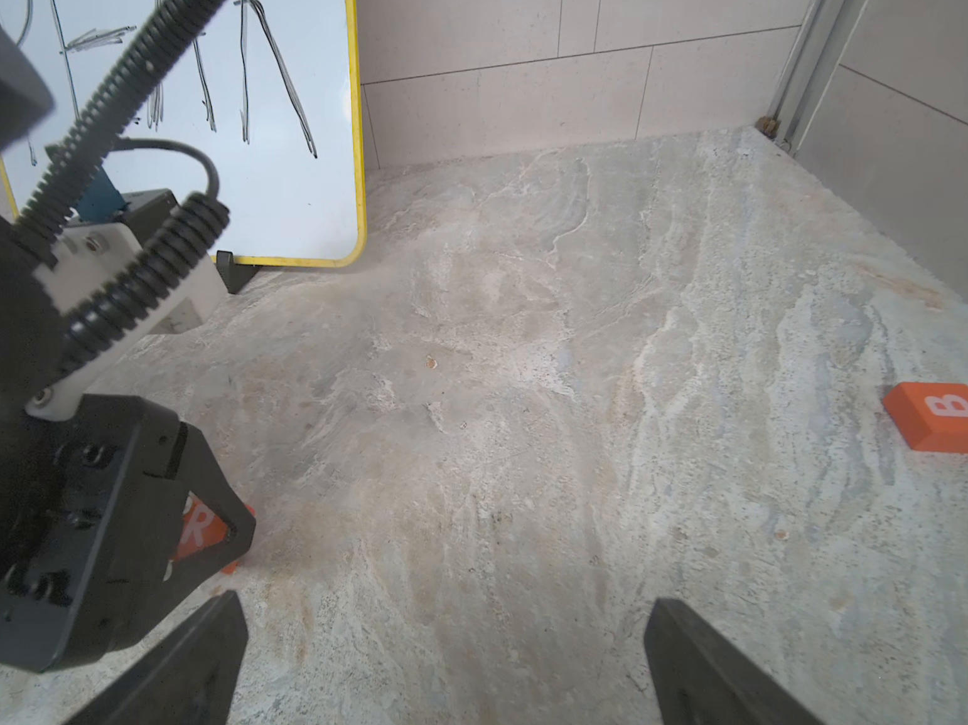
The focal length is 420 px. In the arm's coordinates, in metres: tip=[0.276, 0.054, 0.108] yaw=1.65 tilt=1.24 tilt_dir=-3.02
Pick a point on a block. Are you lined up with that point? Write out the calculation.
Block: at (940, 414)
Where the gripper would land if lowered vertically: (478, 707)
Error right in the picture ≈ 0.235 m
Error up in the picture ≈ 0.105 m
Picture right, in the arm's axes = (cos(yaw), sin(yaw)) = (cos(1.65), sin(1.65)) = (-0.079, 0.997)
Picture up, in the arm's axes = (-sin(yaw), cos(yaw)) = (-0.997, -0.079)
Move = error right × picture right + error up × picture up = 0.235 × (-0.079, 0.997) + 0.105 × (-0.997, -0.079) = (-0.123, 0.226) m
Goal = tip + move = (0.276, 0.054) + (-0.123, 0.226) = (0.153, 0.280) m
Distance to move = √((-0.123)² + 0.226²) = 0.257 m
Lined up (within 0.02 m)? 0.257 ≥ 0.02, so no
